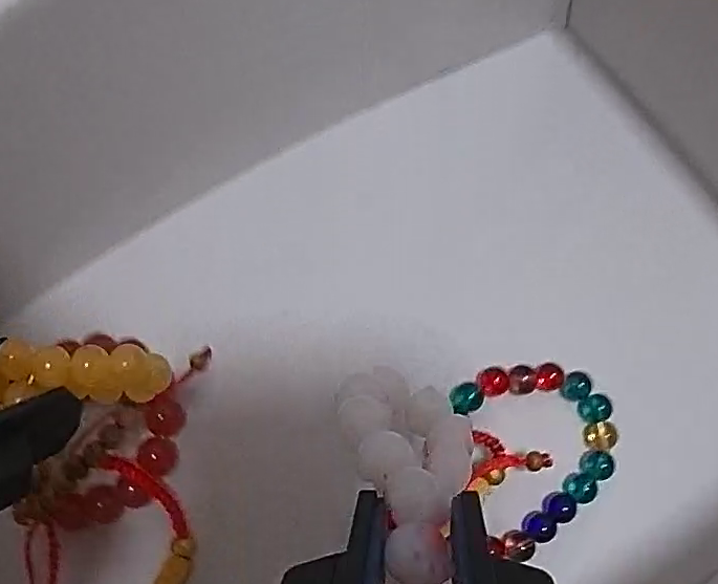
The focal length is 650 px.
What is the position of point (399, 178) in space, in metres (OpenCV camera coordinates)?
(0.015, -0.044, 0.249)

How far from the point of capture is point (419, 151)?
0.832ft

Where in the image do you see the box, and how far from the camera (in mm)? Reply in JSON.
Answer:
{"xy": [408, 218], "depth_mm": 242}

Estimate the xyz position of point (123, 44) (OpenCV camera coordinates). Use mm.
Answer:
(-74, -77, 181)

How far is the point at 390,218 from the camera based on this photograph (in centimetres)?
24.3

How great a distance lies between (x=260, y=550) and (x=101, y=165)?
0.144 meters

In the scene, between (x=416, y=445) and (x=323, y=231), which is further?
(x=323, y=231)

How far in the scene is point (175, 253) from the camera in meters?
0.248

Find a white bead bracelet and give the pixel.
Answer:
(408, 470)

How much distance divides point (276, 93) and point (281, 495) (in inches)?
5.63

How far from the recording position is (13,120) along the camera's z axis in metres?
0.179

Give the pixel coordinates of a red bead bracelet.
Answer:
(151, 459)

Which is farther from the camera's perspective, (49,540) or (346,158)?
(346,158)

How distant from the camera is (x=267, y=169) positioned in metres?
0.258

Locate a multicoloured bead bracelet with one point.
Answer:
(565, 449)

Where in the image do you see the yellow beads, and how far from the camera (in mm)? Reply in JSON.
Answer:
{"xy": [83, 367], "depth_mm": 146}

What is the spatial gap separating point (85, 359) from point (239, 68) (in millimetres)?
116

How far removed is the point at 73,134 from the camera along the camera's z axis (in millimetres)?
198

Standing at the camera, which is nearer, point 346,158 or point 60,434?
point 60,434

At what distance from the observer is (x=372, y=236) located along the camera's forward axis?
241 millimetres

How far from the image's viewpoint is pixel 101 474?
0.679ft

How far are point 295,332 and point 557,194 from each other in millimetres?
112
